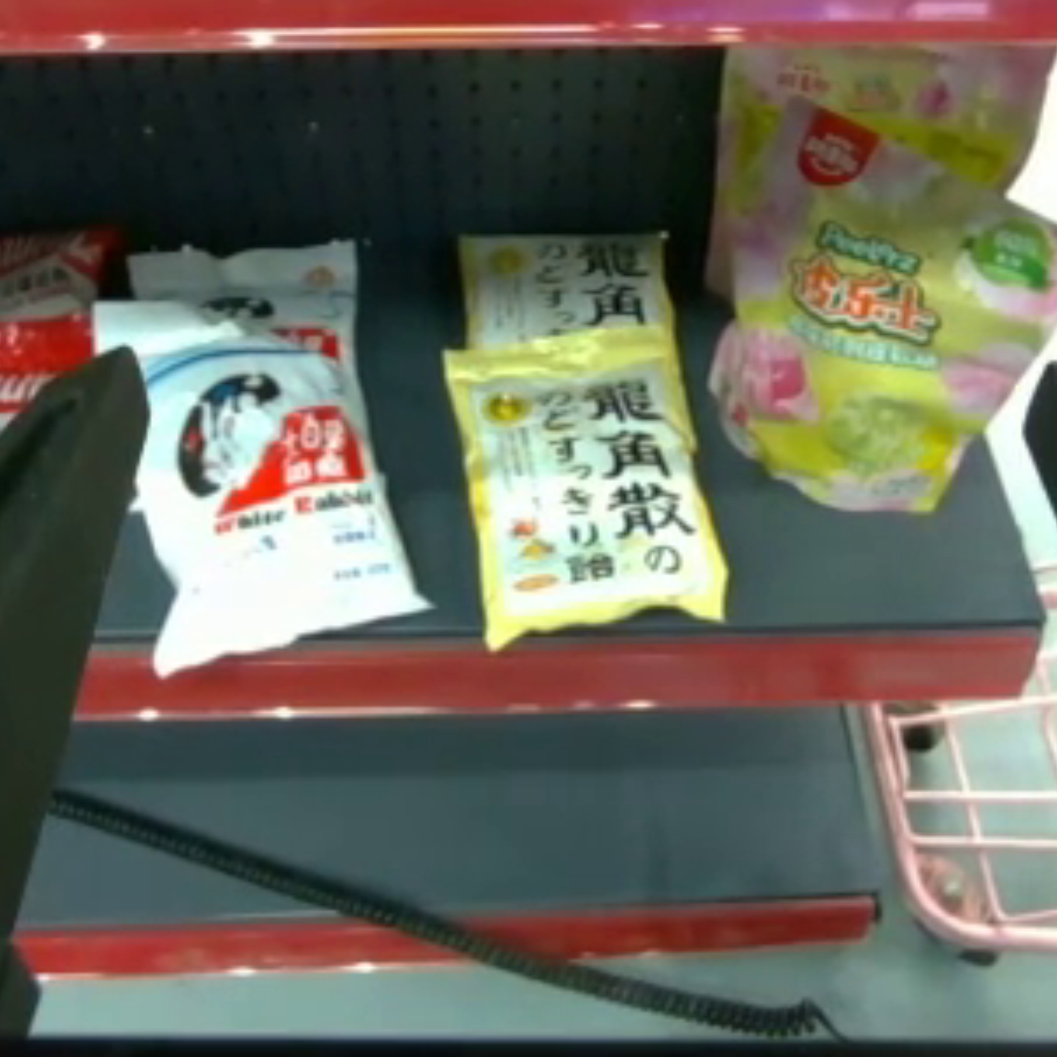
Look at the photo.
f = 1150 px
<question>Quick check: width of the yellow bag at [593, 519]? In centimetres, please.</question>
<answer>12.2 cm.</answer>
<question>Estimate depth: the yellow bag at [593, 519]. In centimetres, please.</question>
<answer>60.3 cm.</answer>
